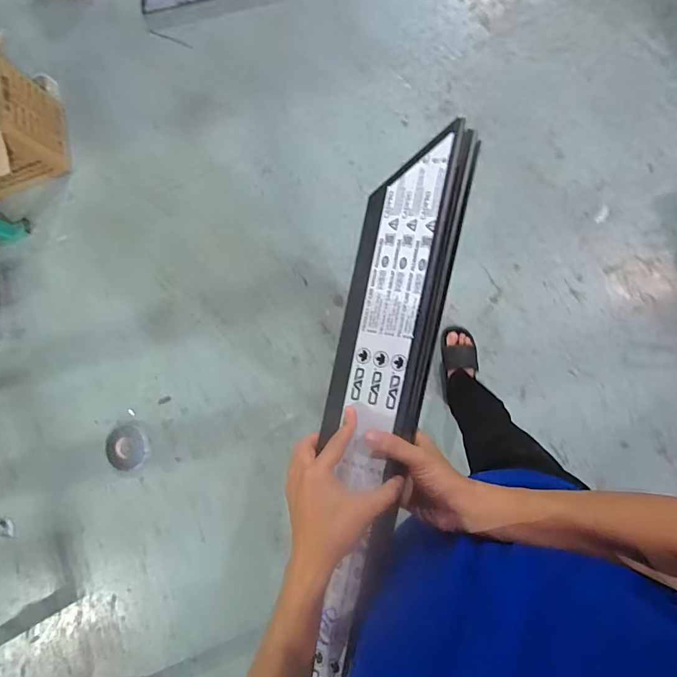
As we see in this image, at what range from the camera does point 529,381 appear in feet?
4.504

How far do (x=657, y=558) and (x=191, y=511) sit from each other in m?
1.652

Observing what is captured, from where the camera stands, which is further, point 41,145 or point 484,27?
point 41,145

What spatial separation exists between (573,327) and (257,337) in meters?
1.112

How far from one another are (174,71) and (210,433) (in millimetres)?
1539

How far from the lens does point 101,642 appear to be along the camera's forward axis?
1.717 meters

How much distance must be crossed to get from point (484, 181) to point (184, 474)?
1552 millimetres

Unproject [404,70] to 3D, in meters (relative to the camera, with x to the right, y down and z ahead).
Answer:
(0.247, -0.984, 1.694)

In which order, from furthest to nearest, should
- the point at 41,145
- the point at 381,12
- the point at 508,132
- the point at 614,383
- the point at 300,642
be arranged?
the point at 41,145 > the point at 381,12 > the point at 508,132 > the point at 614,383 > the point at 300,642

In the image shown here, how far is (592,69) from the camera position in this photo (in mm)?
1525

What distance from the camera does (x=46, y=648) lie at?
1781 mm

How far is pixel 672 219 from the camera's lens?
4.427 ft

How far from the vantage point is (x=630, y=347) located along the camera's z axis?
4.366ft

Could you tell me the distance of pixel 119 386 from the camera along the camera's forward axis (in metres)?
1.820

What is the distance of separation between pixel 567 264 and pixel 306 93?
1186mm

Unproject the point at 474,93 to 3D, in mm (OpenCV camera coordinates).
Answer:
(485, -857, 1600)

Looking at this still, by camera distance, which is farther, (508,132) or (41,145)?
(41,145)

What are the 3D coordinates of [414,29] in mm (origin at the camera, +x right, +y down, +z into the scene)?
(287, -1139, 1710)

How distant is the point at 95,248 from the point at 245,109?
0.851 m

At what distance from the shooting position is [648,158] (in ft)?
4.517

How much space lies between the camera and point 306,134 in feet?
5.769

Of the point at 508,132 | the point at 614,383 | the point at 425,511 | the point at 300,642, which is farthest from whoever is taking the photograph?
the point at 508,132

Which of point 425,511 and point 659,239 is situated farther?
point 659,239
